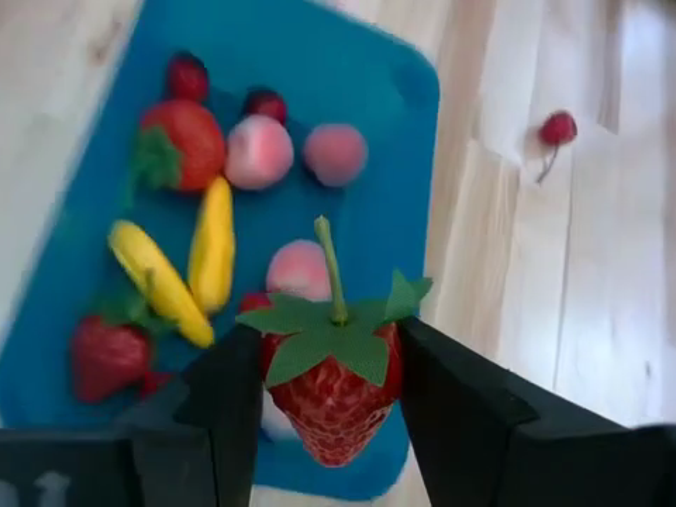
In a 1x2 grid whose cells are indexed by increasing x, which cell contains the produce at column 213, row 251, column 1 or column 0?
Column 0.

The strawberry at column 182, row 148 sits toward which compass direction, east or west, if this photo was taken with the camera level and looking south?
East.

